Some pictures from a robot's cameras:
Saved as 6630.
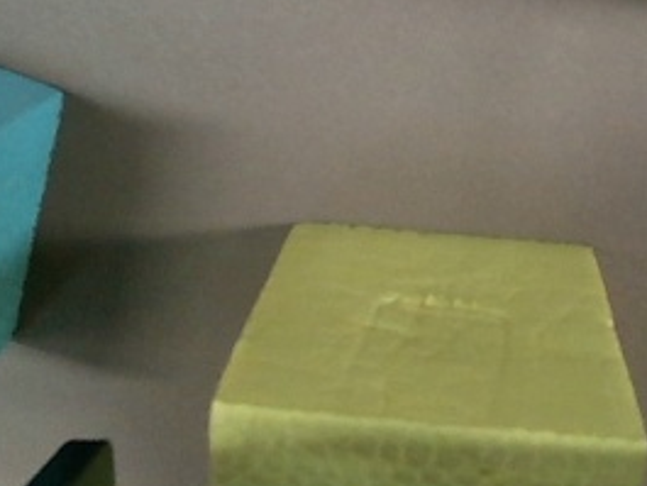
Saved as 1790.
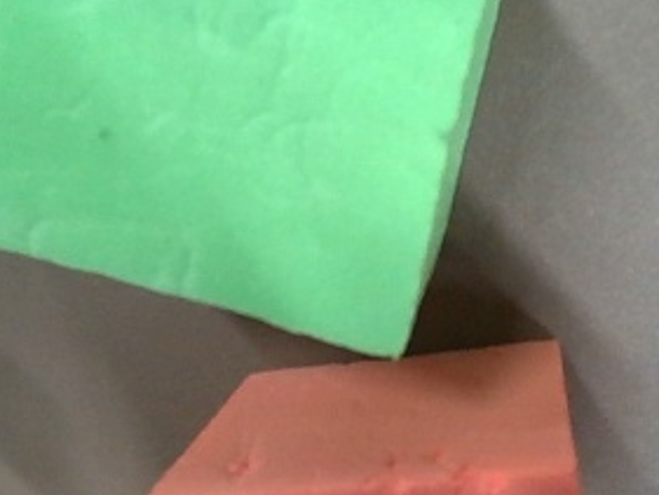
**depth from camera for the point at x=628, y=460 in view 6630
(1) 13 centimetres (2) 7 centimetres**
(1)

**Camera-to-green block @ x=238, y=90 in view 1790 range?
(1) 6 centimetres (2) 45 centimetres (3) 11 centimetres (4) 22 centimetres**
(3)

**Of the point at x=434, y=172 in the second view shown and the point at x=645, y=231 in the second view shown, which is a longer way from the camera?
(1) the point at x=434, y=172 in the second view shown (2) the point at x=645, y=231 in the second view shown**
(2)

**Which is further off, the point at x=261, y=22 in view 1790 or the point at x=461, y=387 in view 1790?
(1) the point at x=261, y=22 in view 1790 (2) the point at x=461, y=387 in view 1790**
(2)

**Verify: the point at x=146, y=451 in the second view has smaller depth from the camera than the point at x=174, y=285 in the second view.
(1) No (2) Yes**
(1)

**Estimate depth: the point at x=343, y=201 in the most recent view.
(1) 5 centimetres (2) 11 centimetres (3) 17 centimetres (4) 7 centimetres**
(2)

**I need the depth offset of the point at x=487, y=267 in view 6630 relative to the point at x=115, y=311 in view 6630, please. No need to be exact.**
-3 centimetres.

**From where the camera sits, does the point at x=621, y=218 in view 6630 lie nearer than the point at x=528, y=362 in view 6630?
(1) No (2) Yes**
(1)

